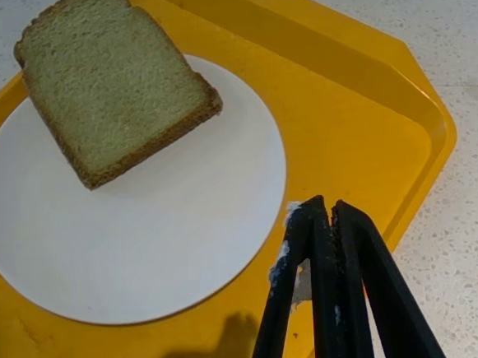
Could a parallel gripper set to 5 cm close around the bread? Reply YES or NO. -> NO
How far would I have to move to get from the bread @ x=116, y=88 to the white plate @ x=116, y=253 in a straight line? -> approx. 11.0 cm
